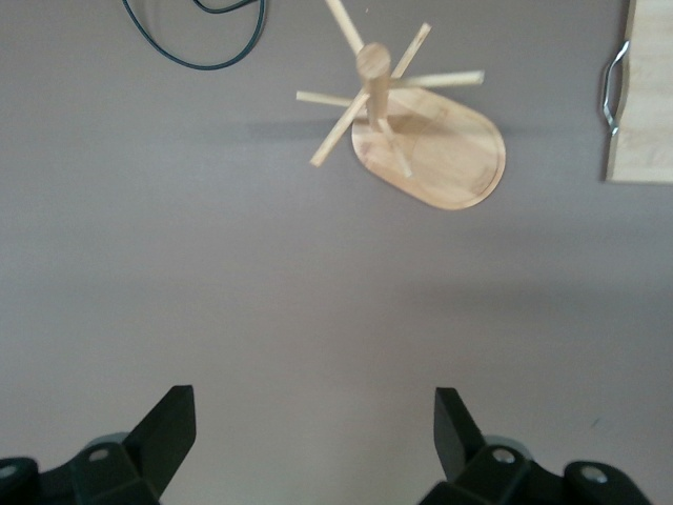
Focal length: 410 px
In this image, the depth of the point at x=293, y=355 is roughly 64 centimeters.
The range from the camera to the point at x=428, y=96 is 55 centimeters.
Checking the point at x=184, y=422 against the point at x=630, y=321, the farther from the camera turns out to be the point at x=630, y=321.
Seen from the camera, the point at x=404, y=174 lies at a depth of 57 centimeters.
The point at x=389, y=304 sits 61 centimeters from the camera.
The depth of the point at x=274, y=460 is 67 centimeters.
